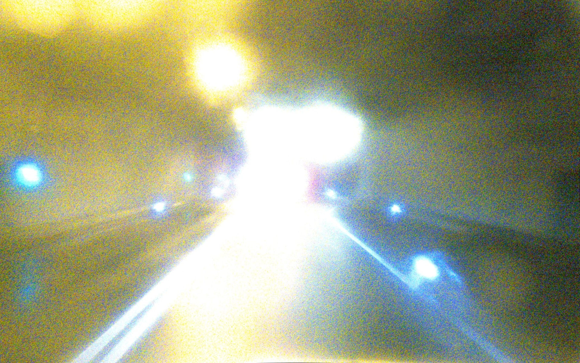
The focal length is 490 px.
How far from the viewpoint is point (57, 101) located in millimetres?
14463

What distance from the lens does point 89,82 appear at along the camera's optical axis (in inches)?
616

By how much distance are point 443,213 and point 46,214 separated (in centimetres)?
1502

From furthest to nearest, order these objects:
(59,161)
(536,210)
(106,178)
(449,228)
(106,178), (449,228), (59,161), (536,210)

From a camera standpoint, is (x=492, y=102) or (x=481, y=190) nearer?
(x=492, y=102)

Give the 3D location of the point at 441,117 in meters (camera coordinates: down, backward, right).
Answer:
(-2.36, -19.93, 6.00)

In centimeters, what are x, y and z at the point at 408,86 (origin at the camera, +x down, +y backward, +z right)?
(-369, -2066, 482)

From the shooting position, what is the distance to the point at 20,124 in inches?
495

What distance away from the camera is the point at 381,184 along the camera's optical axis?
124ft

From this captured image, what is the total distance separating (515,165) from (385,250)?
711 cm

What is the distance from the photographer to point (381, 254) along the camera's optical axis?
10.1 m

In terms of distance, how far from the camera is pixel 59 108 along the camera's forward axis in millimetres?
14610

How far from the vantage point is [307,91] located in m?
37.6

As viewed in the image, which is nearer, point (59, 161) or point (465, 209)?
point (59, 161)

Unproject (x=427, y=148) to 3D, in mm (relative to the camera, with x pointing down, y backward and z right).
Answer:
(-1382, -23235, 6331)

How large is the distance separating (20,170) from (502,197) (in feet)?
46.9

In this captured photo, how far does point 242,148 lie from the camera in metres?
37.8

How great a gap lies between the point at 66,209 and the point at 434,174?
1538cm

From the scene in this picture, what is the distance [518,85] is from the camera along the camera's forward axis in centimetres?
1379

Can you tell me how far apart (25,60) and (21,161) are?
2.57 m

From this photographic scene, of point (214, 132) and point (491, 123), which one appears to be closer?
point (491, 123)

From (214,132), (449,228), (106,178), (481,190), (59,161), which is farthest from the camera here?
(214,132)

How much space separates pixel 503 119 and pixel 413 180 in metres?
10.0
